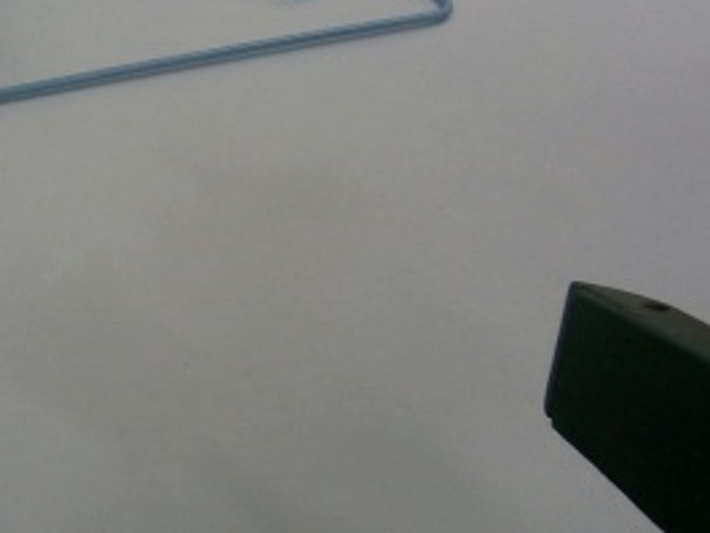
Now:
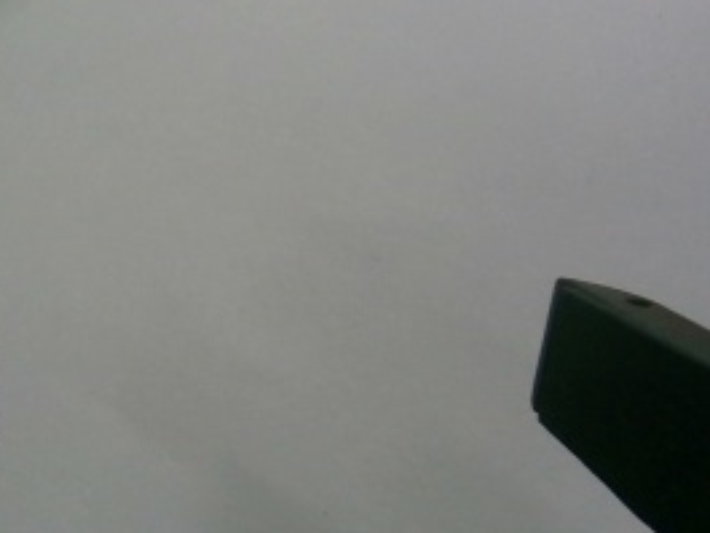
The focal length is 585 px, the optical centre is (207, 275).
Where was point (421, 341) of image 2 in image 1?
[275, 215]
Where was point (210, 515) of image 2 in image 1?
[80, 379]
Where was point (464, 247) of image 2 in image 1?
[315, 133]
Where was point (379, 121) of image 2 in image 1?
[240, 21]
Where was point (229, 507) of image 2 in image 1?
[98, 371]
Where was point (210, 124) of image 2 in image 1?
[75, 23]
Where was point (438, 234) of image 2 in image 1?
[291, 122]
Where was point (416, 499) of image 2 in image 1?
[267, 348]
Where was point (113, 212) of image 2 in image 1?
out of view
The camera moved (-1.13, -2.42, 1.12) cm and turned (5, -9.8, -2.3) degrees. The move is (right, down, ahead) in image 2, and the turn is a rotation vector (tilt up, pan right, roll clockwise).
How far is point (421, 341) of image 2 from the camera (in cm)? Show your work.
Match in image 1: (275, 215)
Lens distortion: small
Without the rotation = (275, 215) rotated by (-5, 9.8, 2.3) degrees = (380, 270)
Shift in y = 270 - 341 = -71 px
Pixels from centre = 270 - 275 = -5 px
Depth = (focal length * move down - pixels from centre * move ahead) / shift = (585 * (-2.42) - (-5) * 1.12) / (-71) = (-1415.7 - (-5.6)) / (-71) = -1410.1 / (-71) = 19.9 cm
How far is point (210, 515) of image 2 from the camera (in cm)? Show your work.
Match in image 1: (80, 379)
Lens distortion: small
Without the rotation = (80, 379) rotated by (-5, 9.8, 2.3) degrees = (176, 427)
Shift in y = 427 - 515 = -88 px
Pixels from centre = 427 - 275 = 152 px
Depth = (focal length * move down - pixels from centre * move ahead) / shift = (585 * (-2.42) - 152 * 1.12) / (-88) = (-1415.7 - 170.24) / (-88) = -1585.94 / (-88) = 18.0 cm
